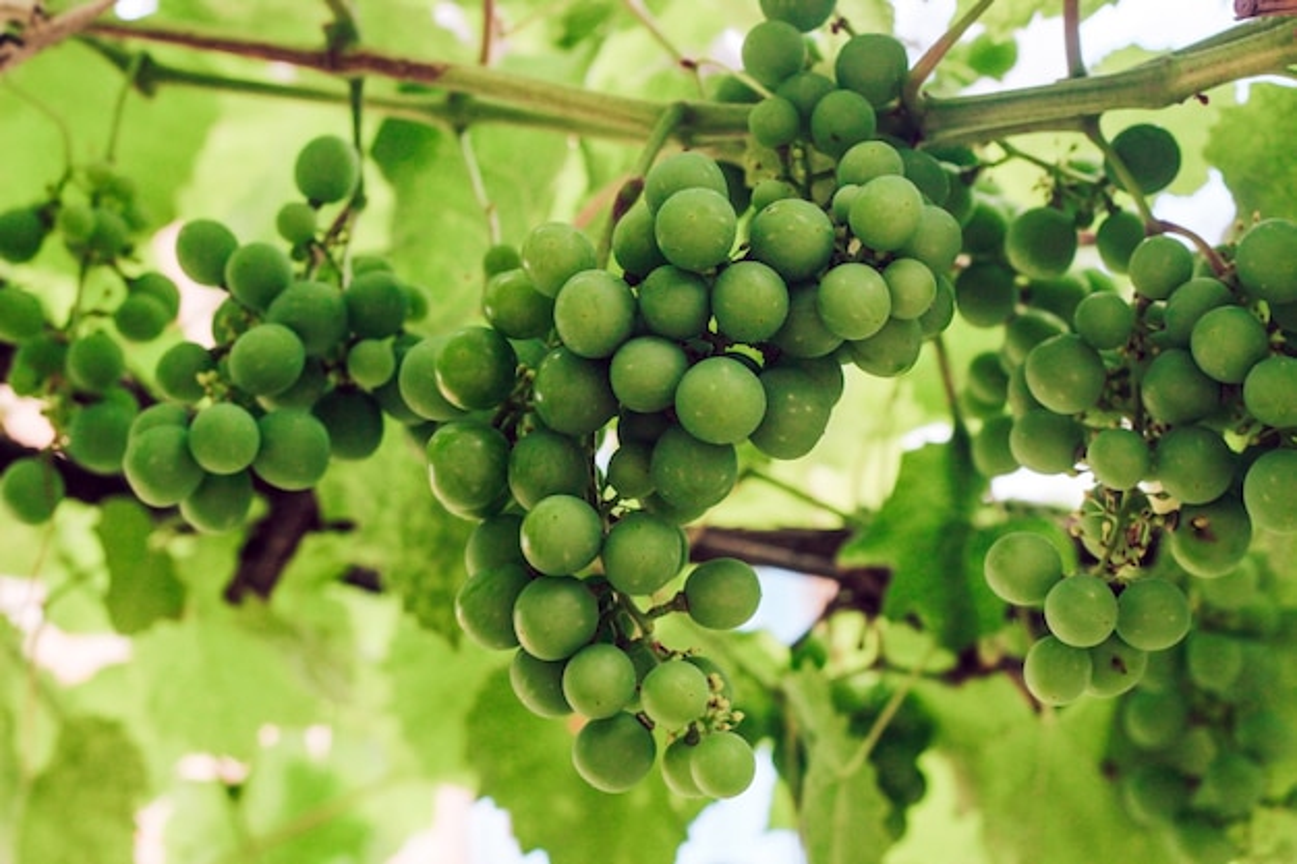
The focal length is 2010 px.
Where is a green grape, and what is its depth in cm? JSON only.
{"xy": [469, 467], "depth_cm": 31.1}
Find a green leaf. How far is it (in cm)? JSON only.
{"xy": [931, 545], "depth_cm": 42.1}
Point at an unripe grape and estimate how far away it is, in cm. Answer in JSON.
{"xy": [293, 450], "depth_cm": 35.5}
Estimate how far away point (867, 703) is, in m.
0.464
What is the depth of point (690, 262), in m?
0.301
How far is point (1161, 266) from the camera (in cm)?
33.0
